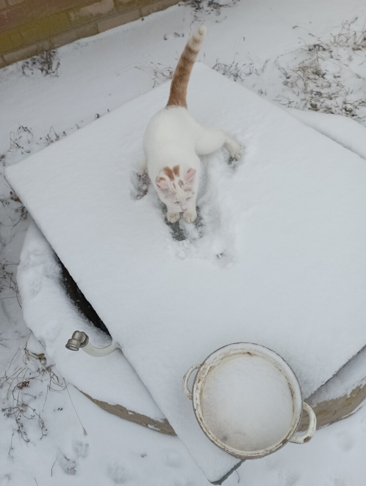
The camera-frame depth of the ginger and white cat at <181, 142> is 1295mm.
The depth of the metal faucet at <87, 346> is 1091mm.
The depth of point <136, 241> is 1319mm.
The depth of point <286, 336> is 1147mm.
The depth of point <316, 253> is 1240mm.
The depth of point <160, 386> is 1134mm.
